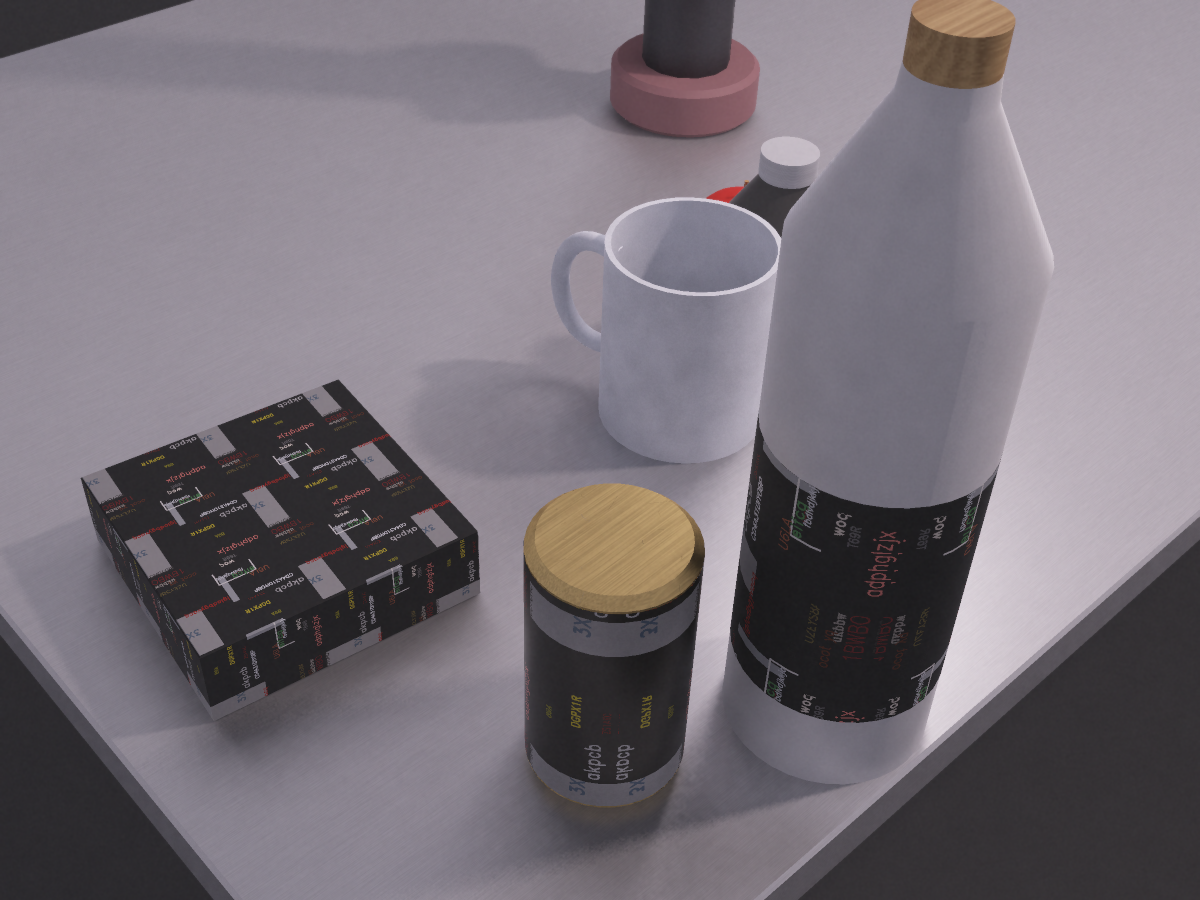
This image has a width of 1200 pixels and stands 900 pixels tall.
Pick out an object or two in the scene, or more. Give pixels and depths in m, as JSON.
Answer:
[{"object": "bottle", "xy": [885, 409], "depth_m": 0.465}, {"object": "can", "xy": [609, 641], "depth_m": 0.511}]

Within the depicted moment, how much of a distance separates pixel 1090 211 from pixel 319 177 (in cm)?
50.1

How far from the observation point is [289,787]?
584 mm

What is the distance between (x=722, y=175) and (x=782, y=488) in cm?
48.9

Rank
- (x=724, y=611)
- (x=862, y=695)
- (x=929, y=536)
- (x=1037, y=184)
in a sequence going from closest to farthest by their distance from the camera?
(x=929, y=536), (x=862, y=695), (x=724, y=611), (x=1037, y=184)

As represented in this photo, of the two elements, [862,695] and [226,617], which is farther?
[226,617]

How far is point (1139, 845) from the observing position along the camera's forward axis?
1668mm

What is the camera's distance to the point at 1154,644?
1.903m

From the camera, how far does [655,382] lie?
71.0 cm

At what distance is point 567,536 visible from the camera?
52.3cm

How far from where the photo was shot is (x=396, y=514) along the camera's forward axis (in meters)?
0.646

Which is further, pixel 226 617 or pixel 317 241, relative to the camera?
pixel 317 241

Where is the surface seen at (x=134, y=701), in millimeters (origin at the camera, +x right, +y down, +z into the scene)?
(-197, 107, 614)

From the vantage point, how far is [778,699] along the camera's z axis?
1.878ft

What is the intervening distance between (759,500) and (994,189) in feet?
0.489

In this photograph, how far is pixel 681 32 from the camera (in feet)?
3.169

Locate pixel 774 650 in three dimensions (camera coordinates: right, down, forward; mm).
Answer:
(67, 77, 559)

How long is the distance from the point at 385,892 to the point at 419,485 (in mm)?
188
